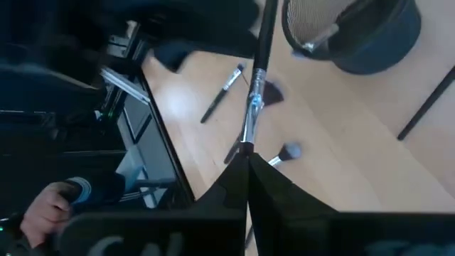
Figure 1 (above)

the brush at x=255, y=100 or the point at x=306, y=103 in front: the brush at x=255, y=100
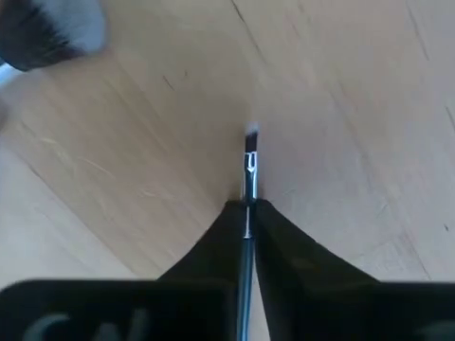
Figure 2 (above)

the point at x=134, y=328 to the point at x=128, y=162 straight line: 6 centimetres
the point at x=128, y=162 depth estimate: 8 centimetres
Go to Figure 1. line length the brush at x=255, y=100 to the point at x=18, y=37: 13 centimetres
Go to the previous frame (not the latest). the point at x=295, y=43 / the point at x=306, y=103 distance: 11 centimetres
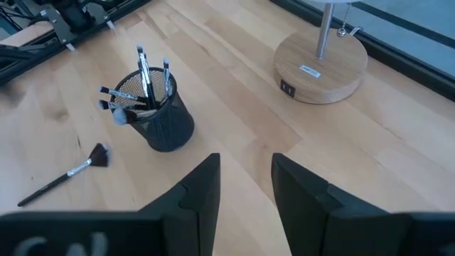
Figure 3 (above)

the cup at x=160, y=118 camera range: 29 centimetres
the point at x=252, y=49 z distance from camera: 45 centimetres
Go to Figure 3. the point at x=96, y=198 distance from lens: 35 centimetres
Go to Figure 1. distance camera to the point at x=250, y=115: 11 centimetres
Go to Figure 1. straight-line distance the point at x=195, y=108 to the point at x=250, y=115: 33 centimetres
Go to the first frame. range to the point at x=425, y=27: 20 centimetres
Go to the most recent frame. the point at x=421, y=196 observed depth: 28 centimetres
